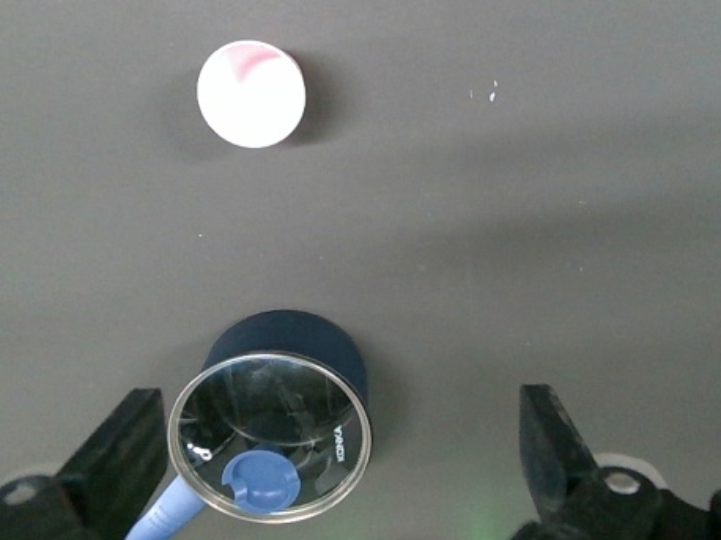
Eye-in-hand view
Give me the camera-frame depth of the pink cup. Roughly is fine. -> 449 mm
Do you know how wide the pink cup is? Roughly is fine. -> 77 mm
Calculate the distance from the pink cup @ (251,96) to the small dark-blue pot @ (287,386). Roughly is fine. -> 250 mm
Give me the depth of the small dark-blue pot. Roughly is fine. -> 526 mm
